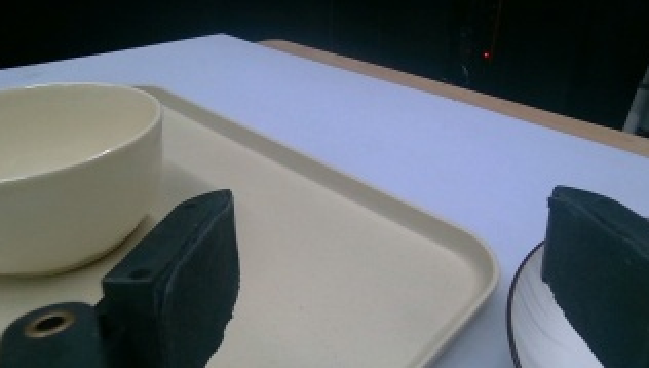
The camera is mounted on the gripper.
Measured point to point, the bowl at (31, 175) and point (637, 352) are 191 mm apart.
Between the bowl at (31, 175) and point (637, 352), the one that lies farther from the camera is the bowl at (31, 175).
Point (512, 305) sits 159 mm from the camera.
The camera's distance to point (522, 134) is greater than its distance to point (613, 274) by 290 mm.
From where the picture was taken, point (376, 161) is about 323 mm away.
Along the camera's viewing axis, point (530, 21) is 1627 mm out.
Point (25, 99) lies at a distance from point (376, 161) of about 217 mm.
